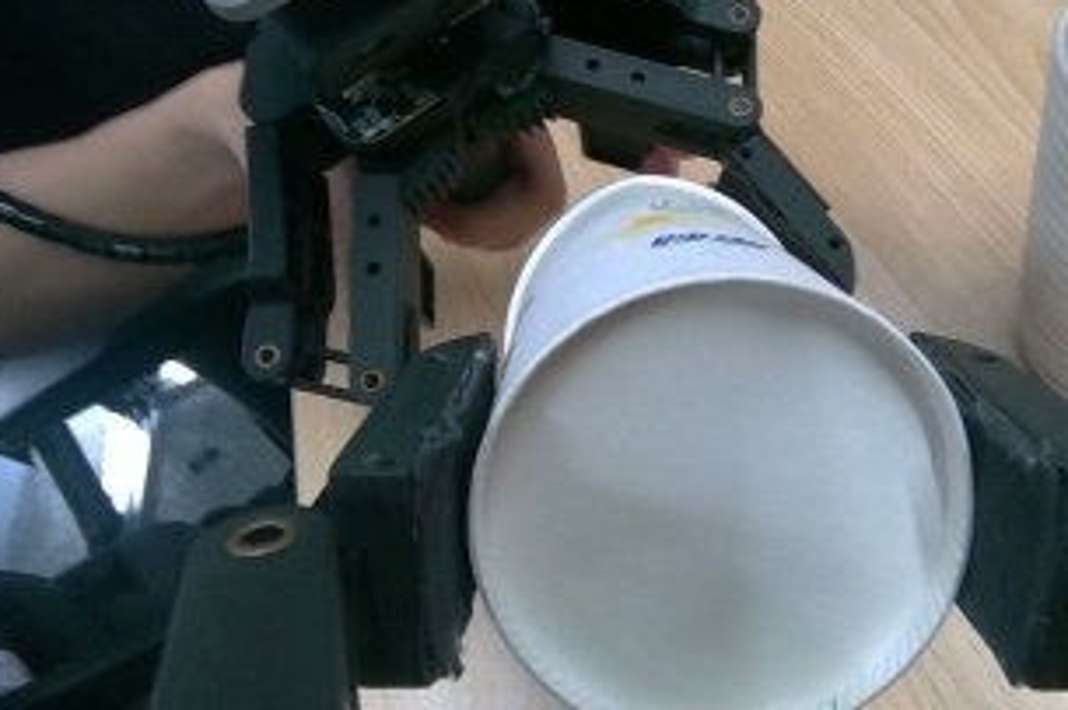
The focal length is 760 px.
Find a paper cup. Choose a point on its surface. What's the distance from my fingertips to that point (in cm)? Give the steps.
Where the fingertips would meet: pixel (692, 390), depth ≈ 11.2 cm
Paper cup: pixel (719, 505), depth ≈ 7.5 cm
Forward = object depth − fingertip depth = 7.5 − 11.2 = -3.7 cm
Right of the fingertips ≈ 0.0 cm
Down from the fingertips ≈ 0.9 cm
Total distance = √(forward² + right² + down²) = √((-3.7)² + 0.0² + 0.9²) = 3.8 cm
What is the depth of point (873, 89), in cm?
31.7
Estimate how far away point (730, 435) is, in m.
0.073
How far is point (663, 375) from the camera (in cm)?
7.2
